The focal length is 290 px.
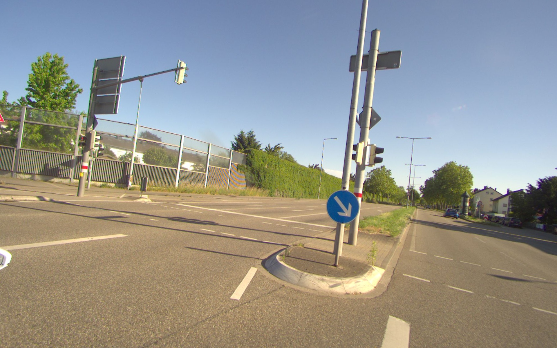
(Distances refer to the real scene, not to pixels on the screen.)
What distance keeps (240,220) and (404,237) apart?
7.01m

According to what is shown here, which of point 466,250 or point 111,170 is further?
point 111,170

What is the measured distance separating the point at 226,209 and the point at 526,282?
13137 mm

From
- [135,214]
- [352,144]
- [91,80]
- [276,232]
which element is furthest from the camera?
[91,80]

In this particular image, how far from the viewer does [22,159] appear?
2185cm

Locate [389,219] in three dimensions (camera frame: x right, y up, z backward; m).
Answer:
(7.33, -2.43, -19.17)

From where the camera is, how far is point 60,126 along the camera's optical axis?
2486 centimetres

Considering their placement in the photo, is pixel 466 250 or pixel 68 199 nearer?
pixel 466 250

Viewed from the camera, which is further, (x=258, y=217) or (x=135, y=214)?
(x=258, y=217)

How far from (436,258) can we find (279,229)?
4.99 meters

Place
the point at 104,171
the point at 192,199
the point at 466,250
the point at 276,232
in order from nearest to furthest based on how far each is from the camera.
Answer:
the point at 276,232, the point at 466,250, the point at 192,199, the point at 104,171

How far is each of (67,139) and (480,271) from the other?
101ft

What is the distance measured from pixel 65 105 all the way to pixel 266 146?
101 ft

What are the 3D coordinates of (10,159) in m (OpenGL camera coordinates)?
(-20.55, 1.60, -21.81)

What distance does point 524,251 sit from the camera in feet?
44.6

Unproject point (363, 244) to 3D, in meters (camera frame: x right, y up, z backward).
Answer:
(2.59, -1.86, -8.88)

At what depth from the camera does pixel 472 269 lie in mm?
7484

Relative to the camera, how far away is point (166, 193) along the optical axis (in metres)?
24.0

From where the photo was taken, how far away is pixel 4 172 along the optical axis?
21.8 meters

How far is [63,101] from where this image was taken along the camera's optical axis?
84.5 feet

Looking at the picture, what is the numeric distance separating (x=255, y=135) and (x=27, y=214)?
4529 cm

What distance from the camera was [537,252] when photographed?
14280mm

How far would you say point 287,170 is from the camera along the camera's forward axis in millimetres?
46873
